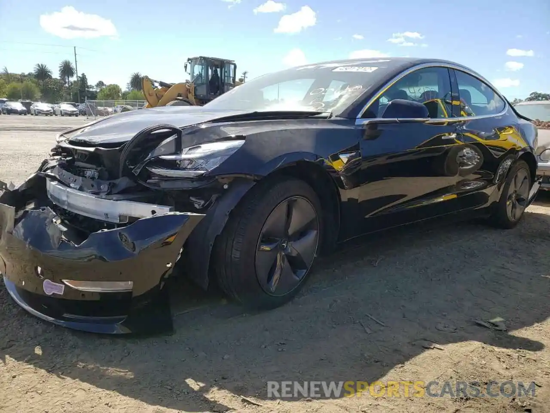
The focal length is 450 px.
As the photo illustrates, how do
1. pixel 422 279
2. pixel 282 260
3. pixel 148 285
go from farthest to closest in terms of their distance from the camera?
pixel 422 279 > pixel 282 260 > pixel 148 285

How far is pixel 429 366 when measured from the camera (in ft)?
7.64

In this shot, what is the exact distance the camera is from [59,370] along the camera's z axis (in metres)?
2.15

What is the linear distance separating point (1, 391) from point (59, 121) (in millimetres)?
32337

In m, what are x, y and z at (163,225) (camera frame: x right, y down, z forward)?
(-0.55, 0.09, 2.20)

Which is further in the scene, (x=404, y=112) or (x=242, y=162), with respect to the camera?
(x=404, y=112)

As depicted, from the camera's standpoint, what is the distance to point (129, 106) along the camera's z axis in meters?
34.6

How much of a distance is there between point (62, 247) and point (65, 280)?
17cm

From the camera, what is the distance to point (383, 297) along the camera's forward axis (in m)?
3.16

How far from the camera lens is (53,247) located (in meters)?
2.26

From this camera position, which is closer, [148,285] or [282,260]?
[148,285]

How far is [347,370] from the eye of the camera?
2.26 m

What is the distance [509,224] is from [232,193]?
387 centimetres

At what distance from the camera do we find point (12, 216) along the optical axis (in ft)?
8.12

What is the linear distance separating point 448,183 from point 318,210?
155cm

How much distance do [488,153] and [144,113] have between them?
3.20 m

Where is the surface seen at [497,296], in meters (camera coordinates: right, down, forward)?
(1.64, 0.66, 3.30)

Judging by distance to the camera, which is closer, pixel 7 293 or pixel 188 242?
pixel 188 242

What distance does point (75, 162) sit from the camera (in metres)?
2.82

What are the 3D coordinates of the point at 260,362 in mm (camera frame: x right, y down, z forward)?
(-76, 798, 2295)

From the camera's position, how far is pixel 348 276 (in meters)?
3.48

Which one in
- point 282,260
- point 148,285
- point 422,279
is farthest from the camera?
point 422,279

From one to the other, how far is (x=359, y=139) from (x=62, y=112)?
160ft
